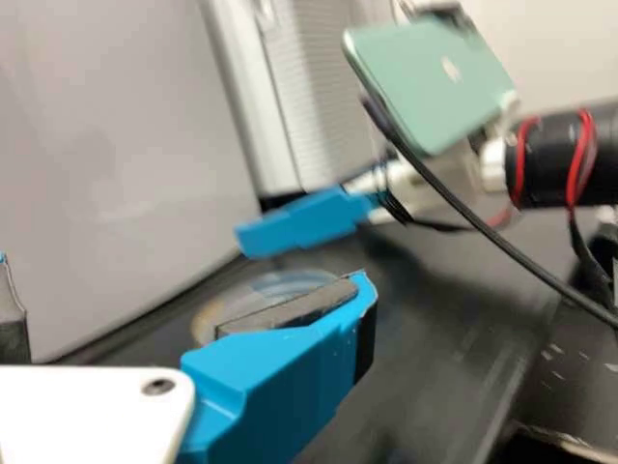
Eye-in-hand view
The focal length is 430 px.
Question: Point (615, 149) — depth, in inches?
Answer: Approximately 8.6 in.

